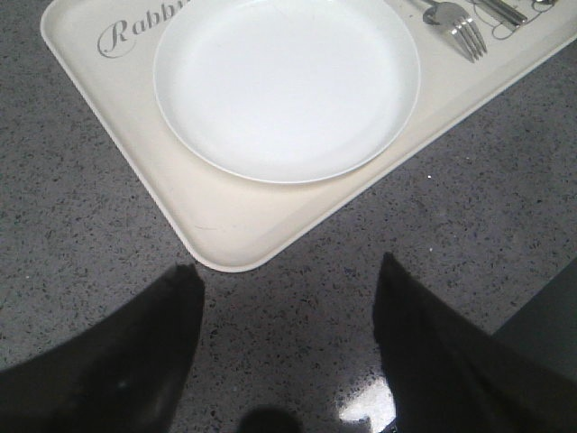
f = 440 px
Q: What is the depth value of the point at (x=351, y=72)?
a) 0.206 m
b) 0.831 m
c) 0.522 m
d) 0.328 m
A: d)
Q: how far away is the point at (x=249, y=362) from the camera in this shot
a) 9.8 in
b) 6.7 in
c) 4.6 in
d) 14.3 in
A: a)
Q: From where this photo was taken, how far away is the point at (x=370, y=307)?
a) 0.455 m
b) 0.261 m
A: b)
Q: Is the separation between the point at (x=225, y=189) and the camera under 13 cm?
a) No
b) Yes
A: a)
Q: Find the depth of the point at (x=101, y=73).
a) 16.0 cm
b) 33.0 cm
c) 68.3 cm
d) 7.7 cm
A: b)
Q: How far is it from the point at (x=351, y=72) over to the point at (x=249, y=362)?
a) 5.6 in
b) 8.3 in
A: b)
